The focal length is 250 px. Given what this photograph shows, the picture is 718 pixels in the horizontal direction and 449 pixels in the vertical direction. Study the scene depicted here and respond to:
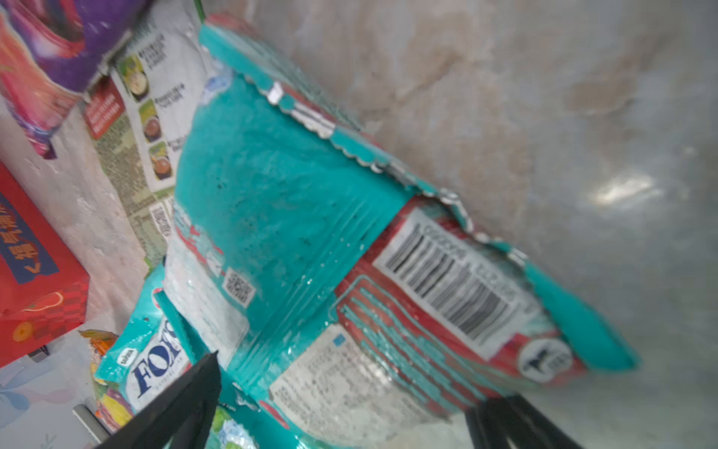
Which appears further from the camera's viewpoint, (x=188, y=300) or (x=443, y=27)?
(x=188, y=300)

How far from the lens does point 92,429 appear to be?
45.5 cm

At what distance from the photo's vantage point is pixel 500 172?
72mm

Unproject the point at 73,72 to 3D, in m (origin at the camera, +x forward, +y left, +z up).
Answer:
(0.099, 0.105, 0.056)

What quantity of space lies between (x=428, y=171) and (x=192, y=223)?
78 mm

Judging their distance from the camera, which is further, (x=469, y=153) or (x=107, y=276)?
(x=107, y=276)

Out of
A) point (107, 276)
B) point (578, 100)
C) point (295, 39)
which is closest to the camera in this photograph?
point (578, 100)

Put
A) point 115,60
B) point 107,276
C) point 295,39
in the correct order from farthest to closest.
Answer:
point 107,276 → point 115,60 → point 295,39

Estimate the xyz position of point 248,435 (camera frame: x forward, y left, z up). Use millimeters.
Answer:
(137, 49, -107)

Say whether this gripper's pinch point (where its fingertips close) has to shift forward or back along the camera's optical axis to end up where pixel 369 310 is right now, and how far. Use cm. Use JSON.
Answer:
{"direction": "back", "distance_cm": 2.8}

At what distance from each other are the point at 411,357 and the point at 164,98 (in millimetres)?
136

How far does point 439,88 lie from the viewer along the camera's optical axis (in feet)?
0.236

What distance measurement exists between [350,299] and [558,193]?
6.2 centimetres

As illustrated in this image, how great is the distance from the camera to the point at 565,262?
2.82 inches

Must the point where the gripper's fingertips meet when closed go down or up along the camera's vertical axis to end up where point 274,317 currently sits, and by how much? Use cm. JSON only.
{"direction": "up", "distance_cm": 2.3}

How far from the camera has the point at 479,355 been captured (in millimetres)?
61

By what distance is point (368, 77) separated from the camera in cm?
7.9

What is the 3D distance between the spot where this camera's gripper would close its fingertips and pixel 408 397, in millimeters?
31

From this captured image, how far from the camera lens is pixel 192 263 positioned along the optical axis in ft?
0.297

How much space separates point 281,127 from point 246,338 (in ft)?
0.217

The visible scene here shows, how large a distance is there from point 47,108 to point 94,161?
0.230ft

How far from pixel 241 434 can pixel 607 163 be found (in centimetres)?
19.0

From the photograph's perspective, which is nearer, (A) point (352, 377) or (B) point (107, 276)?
(A) point (352, 377)

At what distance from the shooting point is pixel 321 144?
6.2cm

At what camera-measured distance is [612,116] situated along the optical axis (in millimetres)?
59

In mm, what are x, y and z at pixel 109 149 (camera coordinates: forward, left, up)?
(144, 131, 40)

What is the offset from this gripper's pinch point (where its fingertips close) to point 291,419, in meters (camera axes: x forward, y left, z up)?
(0.002, 0.017, -0.019)
